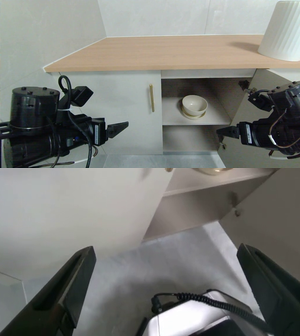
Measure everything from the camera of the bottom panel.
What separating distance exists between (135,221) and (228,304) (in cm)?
36.6

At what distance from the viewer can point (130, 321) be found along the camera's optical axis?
709mm

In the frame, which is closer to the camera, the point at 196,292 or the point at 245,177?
the point at 245,177

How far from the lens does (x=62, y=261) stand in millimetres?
531

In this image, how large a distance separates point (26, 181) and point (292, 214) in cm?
61.5

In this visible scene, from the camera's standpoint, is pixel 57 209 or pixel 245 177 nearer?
pixel 57 209

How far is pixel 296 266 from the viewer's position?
0.573 m

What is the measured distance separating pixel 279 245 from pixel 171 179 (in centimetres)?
42.0

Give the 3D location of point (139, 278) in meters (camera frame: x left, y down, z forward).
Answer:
(0.042, 0.106, 0.761)

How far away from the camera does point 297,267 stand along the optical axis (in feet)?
1.873

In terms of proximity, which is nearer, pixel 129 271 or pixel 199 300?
pixel 199 300

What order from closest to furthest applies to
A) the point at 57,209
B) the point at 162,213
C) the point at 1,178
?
the point at 1,178
the point at 57,209
the point at 162,213

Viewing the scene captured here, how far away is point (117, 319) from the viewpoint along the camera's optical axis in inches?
27.61

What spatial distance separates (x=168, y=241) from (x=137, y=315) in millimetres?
331

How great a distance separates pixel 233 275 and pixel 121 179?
737mm

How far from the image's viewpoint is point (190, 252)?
2.764ft

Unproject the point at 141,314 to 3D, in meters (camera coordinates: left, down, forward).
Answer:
(0.034, 0.241, 0.725)

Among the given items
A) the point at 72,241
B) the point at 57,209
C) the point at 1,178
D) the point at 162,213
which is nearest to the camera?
the point at 1,178

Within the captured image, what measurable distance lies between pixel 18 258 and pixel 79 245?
12.9cm

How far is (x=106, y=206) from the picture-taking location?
35.3cm

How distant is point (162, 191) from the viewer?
38.9 centimetres

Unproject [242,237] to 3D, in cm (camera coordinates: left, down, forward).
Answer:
(-34.0, -5.2, 69.9)

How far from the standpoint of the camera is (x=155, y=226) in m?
0.673
